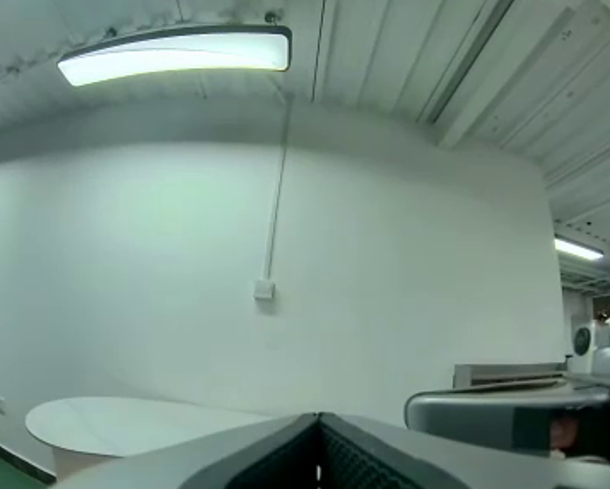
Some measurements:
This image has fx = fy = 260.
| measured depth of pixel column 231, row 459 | 6.0 cm |
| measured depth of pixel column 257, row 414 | 100.0 cm |
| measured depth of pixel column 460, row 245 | 131.6 cm |
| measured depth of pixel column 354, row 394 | 105.0 cm |
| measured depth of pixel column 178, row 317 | 113.7 cm |
